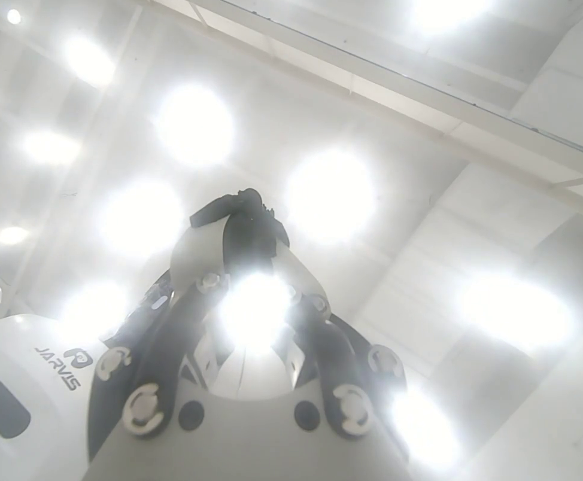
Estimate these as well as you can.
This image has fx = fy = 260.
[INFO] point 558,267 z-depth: 603.2 centimetres
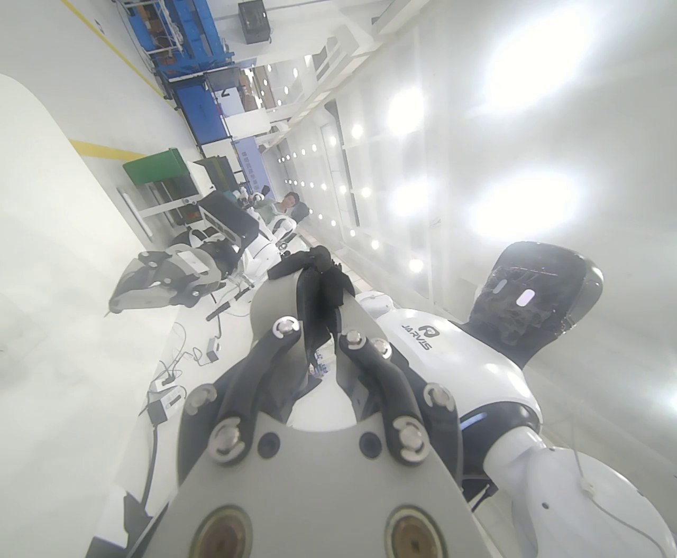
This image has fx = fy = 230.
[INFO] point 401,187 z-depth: 856.0 centimetres
